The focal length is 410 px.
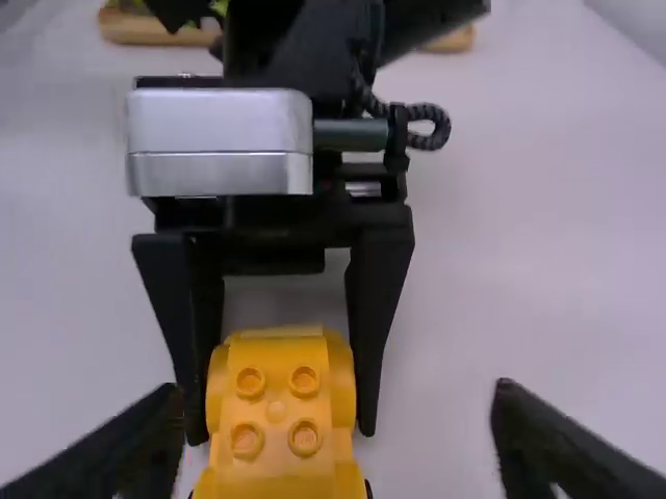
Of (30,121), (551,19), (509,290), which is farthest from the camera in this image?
(551,19)

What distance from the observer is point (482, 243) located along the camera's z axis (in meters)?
0.247

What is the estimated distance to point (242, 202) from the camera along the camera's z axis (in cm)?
14.4

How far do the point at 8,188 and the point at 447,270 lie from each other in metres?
0.276

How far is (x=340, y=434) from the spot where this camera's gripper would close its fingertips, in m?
0.045

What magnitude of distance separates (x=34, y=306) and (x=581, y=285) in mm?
292

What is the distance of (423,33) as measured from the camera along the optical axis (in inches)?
6.59

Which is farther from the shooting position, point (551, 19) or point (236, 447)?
point (551, 19)

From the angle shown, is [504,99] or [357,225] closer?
[357,225]

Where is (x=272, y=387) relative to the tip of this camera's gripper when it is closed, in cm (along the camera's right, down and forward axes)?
(-2.0, 0.6, 3.1)

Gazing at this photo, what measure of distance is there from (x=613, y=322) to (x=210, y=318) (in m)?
0.205

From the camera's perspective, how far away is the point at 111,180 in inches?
10.42

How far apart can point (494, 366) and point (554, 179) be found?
6.55 inches

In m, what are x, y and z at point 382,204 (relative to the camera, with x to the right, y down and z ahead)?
(0.018, -0.019, 0.153)

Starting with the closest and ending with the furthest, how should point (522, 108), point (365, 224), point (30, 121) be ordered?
1. point (365, 224)
2. point (30, 121)
3. point (522, 108)

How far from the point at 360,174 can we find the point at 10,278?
0.632 ft

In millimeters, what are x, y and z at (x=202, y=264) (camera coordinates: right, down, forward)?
(-49, 4, 153)

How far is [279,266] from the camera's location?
19.8 centimetres

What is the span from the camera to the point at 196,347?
0.480ft

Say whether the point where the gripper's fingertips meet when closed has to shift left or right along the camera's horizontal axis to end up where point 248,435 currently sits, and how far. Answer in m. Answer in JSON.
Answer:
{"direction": "left", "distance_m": 0.025}

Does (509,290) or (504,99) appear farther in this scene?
(504,99)

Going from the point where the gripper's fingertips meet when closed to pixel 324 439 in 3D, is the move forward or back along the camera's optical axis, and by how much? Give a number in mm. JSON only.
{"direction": "forward", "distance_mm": 22}

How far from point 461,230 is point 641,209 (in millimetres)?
135

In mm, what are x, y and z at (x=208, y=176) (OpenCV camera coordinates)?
(-29, -18, 95)

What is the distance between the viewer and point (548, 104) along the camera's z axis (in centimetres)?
36.2

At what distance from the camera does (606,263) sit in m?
0.243

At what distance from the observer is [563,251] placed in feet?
0.811
